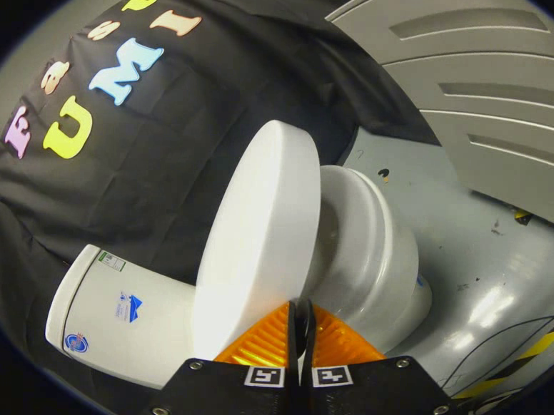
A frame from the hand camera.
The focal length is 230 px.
Find the distance between the grey floor at (482,255) and the camera.
[A] 55.8 cm
[B] 33.7 cm
B
What's the distance between the grey floor at (482,255) and the surface at (170,149)?
[A] 110.3 cm
[B] 78.1 cm
A
Can you tell me whether the tank at (126,312) or the surface at (469,268) is closer to the camera?
[A] the tank at (126,312)
[B] the surface at (469,268)
A
Is the surface at (415,77) at a shallower depth than the surface at (250,365)?
[A] Yes
[B] No
B
Find which of the surface at (434,173) and the surface at (144,244) lies farther from the camera.
[A] the surface at (144,244)
[B] the surface at (434,173)
A
How far back from the lens is the surface at (346,58)?
[A] 37.2 cm
[B] 74.6 cm
[C] 52.7 cm
B
How far are the tank at (126,312) and the surface at (415,77) from each other?
[A] 106.6 cm
[B] 60.7 cm
B
